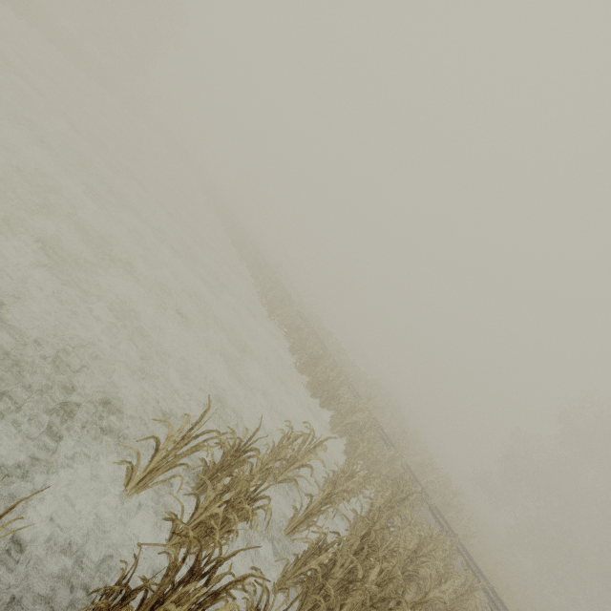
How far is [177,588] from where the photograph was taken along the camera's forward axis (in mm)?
2668

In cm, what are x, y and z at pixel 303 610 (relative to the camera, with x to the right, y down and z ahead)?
(-4, 449, 450)

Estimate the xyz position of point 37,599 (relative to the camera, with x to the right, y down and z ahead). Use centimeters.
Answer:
(-243, 266, 277)

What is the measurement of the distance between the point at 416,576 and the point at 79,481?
21.3ft

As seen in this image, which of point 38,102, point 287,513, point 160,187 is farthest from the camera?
point 160,187

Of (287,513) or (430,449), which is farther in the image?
(430,449)

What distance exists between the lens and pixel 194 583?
254 centimetres

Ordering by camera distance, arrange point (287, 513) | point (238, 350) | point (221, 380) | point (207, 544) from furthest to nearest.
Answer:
point (238, 350) > point (221, 380) > point (287, 513) > point (207, 544)

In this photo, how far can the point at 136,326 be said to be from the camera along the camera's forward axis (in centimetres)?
743

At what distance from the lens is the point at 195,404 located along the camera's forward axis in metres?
6.95

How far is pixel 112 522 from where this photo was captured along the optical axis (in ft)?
12.3

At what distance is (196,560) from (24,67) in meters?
23.9

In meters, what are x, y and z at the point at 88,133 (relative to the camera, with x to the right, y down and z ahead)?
(-12.05, -9.56, 16.95)

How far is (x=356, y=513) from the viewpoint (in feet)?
25.7

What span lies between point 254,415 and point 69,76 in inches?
1216

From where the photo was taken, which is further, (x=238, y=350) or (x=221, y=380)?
(x=238, y=350)

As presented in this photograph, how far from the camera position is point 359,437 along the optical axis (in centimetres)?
1205

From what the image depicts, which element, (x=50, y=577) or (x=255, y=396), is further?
(x=255, y=396)

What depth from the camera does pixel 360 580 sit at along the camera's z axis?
172 inches
